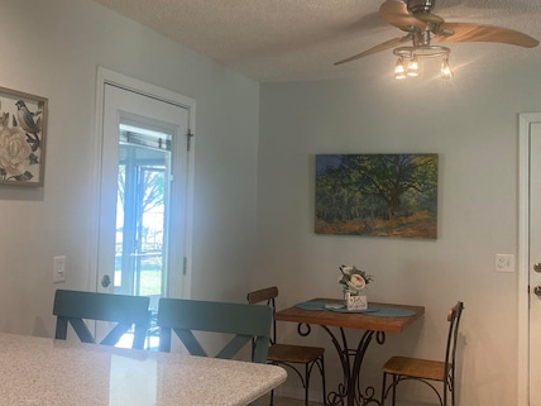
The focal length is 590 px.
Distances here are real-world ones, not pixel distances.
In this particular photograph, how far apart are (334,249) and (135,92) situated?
6.26ft

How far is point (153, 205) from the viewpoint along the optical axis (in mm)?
3453

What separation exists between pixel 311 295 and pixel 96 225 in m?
1.96

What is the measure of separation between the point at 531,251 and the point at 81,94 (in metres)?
2.92

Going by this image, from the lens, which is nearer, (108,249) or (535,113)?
(108,249)

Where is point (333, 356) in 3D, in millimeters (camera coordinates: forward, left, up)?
(4335, -462, -1123)

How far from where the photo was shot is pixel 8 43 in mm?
2488

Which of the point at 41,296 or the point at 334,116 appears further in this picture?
the point at 334,116

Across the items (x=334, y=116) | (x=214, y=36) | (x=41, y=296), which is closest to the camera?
(x=41, y=296)

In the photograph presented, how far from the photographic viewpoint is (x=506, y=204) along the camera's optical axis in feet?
12.7

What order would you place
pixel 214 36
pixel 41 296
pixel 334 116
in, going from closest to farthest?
pixel 41 296 < pixel 214 36 < pixel 334 116

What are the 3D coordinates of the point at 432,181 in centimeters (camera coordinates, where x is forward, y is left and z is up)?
(405, -113, 15)

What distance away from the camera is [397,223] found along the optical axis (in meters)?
4.14

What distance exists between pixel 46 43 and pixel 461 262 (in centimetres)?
289

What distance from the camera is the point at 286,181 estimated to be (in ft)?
14.9

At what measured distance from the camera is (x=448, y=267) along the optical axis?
13.2ft

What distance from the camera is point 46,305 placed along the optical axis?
2695mm

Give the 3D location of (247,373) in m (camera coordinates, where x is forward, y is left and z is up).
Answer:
(1.74, 0.07, -0.50)

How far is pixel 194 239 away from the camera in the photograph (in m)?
3.82

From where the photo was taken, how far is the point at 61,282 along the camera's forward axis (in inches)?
109

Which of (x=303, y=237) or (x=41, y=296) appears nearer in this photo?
(x=41, y=296)

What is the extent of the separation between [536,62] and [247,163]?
214 centimetres

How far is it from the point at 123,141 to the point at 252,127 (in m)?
1.54
